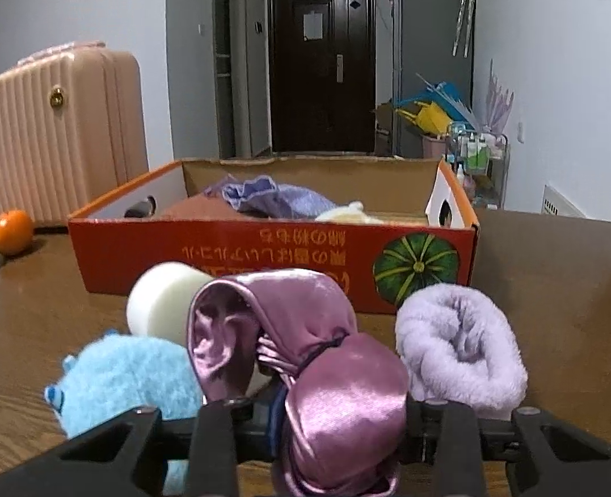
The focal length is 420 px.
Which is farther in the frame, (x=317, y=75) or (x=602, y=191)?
(x=317, y=75)

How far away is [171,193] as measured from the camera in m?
0.511

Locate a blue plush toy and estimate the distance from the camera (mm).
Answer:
(126, 384), 177 mm

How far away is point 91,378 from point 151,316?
6.2 centimetres

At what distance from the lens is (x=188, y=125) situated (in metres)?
2.991

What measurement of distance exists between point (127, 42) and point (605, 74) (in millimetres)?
2784

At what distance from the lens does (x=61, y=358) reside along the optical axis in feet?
0.878

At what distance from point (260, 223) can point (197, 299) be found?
0.532 ft

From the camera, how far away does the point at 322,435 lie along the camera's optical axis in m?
0.093

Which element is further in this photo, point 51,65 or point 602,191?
point 602,191

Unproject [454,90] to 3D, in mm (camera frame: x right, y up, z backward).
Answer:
(906, 1006, -2398)

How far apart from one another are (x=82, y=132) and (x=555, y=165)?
4.491ft

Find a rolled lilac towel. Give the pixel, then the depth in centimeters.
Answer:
(460, 350), 18.7 centimeters

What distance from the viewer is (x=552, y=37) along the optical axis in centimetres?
117.6

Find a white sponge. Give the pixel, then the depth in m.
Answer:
[165,299], 0.235 m

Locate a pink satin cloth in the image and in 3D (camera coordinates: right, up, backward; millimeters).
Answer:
(330, 384), at (6, -35, -105)

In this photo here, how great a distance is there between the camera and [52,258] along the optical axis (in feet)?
1.453

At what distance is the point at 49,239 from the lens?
501 millimetres

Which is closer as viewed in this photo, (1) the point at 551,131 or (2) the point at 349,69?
(1) the point at 551,131

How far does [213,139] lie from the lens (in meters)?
3.478

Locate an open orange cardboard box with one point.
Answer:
(279, 259)

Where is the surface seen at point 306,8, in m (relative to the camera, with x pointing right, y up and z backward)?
(-0.032, 2.720, -4.234)
